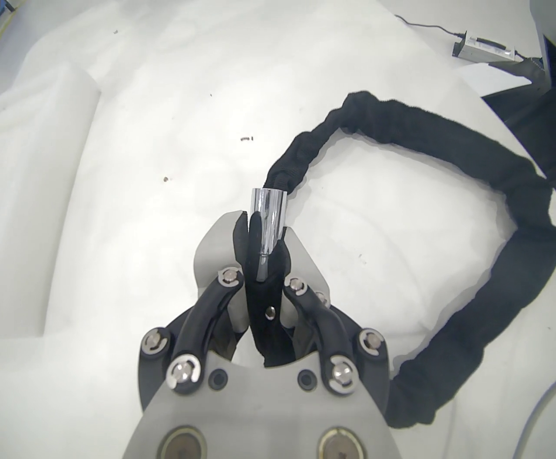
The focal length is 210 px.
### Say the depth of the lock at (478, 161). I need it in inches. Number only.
5.0

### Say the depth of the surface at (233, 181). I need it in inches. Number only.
6.9

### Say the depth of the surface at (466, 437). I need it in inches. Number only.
3.8

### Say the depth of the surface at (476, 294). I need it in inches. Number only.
4.6

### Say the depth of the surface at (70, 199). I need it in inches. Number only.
8.0

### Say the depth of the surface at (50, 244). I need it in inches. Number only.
7.1

